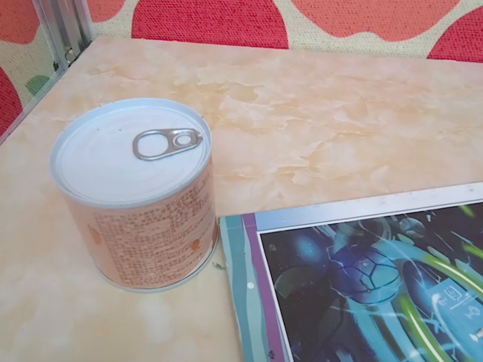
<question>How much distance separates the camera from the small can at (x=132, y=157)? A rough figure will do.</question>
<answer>16 centimeters</answer>
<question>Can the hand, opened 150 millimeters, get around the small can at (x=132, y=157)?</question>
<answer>Yes</answer>
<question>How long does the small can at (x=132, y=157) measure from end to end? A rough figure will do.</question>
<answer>9 centimeters</answer>
